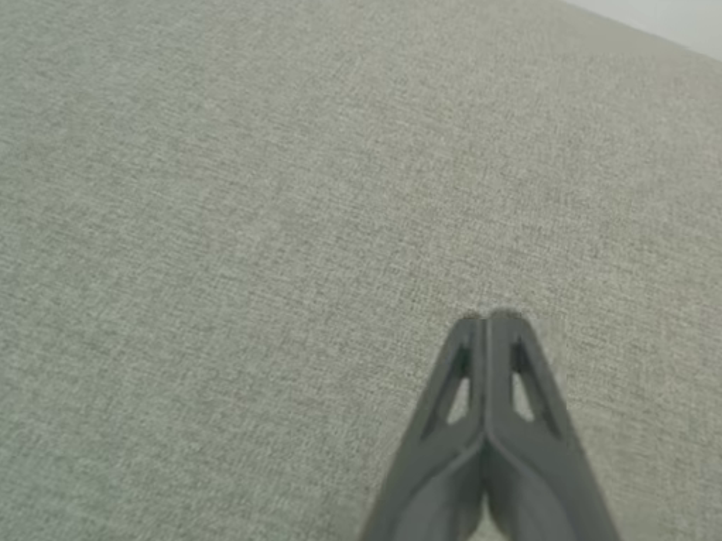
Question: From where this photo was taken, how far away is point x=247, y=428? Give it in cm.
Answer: Approx. 17.3 centimeters

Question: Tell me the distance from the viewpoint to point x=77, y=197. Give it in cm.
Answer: Approx. 21.7 centimeters

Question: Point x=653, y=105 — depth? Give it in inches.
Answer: Approx. 12.3 inches

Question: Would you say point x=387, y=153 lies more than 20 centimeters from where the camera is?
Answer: Yes

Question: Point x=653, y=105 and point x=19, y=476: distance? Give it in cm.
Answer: Approx. 29.2 centimeters

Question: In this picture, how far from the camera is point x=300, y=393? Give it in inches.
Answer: Approx. 7.1 inches

